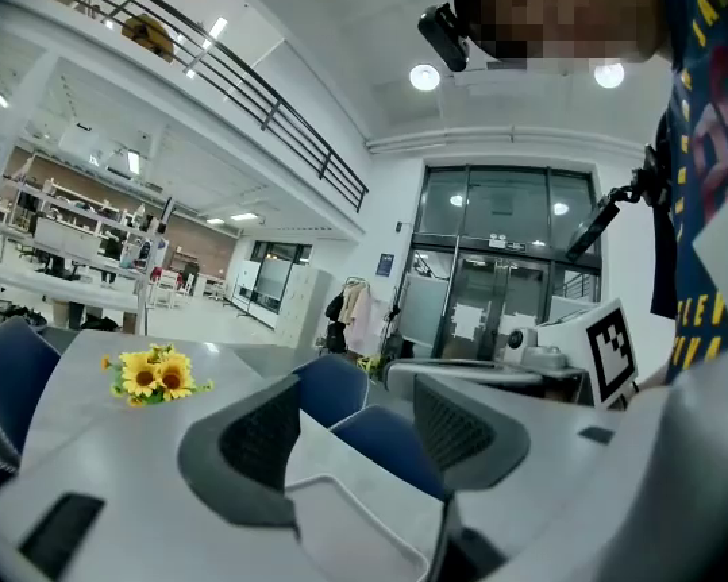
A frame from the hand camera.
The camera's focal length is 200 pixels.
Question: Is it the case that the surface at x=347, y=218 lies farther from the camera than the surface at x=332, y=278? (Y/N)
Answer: N

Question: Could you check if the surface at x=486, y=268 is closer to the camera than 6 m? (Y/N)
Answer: Y

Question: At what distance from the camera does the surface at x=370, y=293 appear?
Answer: ~3.79 m

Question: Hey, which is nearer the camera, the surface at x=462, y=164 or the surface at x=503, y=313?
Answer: The surface at x=503, y=313

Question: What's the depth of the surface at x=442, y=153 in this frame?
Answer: ~3.77 m

